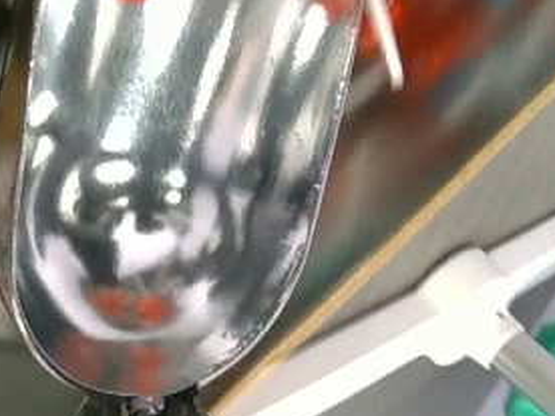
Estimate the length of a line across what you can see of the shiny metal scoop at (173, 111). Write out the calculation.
Actual span ≈ 5.4 cm
Endpoints: (9, 79), (333, 143)
Span in the image = √((333 − 9)² + (143 − 79)²) = 330 px
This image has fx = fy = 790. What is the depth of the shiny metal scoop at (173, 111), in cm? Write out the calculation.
Distance = focal length × actual span ÷ span in the image = 790 × 5.4 ÷ 330 = 12.9 cm
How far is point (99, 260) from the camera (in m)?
0.130
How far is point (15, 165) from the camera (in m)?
0.126
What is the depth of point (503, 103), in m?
0.159
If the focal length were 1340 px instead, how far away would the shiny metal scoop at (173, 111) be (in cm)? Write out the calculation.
Distance = focal length × actual span ÷ span in the image = 1340 × 5.4 ÷ 330 = 21.9 cm
